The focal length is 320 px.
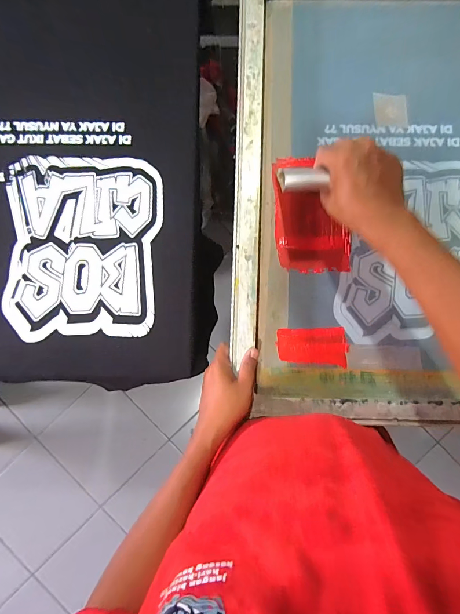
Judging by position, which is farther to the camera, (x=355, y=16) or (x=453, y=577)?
(x=355, y=16)

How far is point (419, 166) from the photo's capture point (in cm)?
47.2

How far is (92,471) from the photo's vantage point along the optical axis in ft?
4.556

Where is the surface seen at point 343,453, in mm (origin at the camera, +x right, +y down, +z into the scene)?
(113, 146, 307)

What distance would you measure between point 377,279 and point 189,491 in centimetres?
38.0

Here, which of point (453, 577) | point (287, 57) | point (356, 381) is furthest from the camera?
point (287, 57)

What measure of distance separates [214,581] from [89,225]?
46.3 centimetres

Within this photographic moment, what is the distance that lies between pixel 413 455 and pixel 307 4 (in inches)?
59.20

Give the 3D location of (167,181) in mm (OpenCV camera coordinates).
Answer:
(-91, -181, 497)

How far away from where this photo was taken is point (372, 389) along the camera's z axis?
1.483 feet

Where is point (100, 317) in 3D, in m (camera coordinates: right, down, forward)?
(-0.189, 0.019, 0.488)

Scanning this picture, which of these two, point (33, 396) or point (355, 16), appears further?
point (33, 396)

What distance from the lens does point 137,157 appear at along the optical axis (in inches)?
20.03

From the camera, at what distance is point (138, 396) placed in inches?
53.63

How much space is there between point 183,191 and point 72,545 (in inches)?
61.07

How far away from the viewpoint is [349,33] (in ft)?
1.635

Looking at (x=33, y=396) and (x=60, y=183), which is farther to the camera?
(x=33, y=396)

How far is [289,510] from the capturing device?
0.262m

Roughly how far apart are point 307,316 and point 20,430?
1482mm

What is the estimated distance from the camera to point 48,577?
1.304 metres

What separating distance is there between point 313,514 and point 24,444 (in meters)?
1.607

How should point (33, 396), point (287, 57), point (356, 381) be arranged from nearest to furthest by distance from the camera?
point (356, 381), point (287, 57), point (33, 396)

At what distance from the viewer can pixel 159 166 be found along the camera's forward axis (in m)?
0.500
